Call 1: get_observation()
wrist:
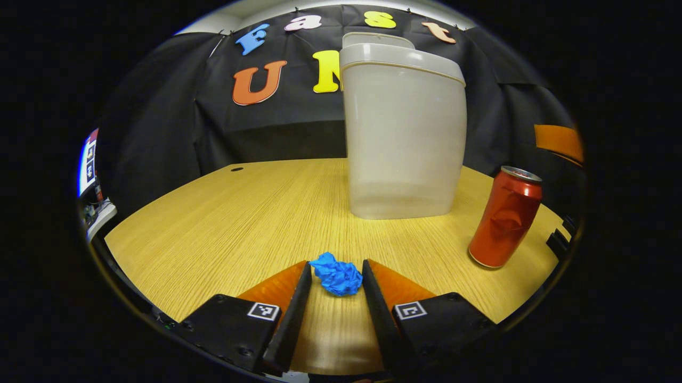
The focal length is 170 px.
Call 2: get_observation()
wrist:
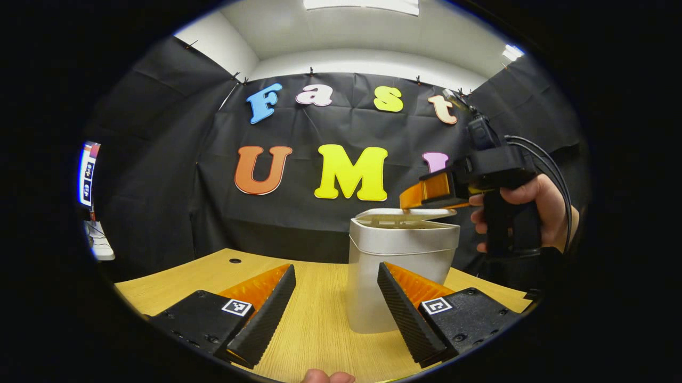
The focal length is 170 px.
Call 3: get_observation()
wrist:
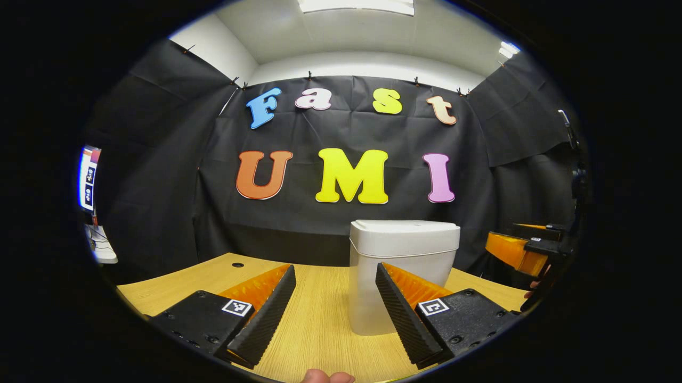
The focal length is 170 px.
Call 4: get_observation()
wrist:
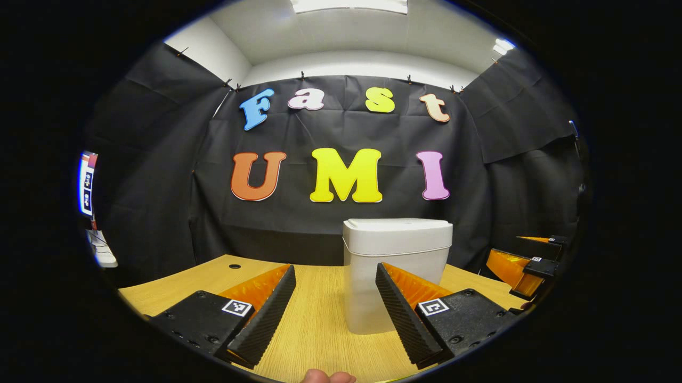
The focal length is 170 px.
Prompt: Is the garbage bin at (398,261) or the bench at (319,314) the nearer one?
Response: Pretty sure it's the garbage bin.

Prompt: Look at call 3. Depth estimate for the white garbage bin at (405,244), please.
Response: 21.7 cm from the camera.

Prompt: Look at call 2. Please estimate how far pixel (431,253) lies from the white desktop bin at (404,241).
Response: My estimate is 5.7 cm.

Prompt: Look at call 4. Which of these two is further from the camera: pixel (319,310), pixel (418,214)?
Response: That would be pixel (418,214).

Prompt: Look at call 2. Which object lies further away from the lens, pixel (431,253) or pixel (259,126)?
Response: I'd go with pixel (259,126).

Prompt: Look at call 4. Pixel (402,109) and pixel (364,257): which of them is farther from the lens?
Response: Pixel (402,109).

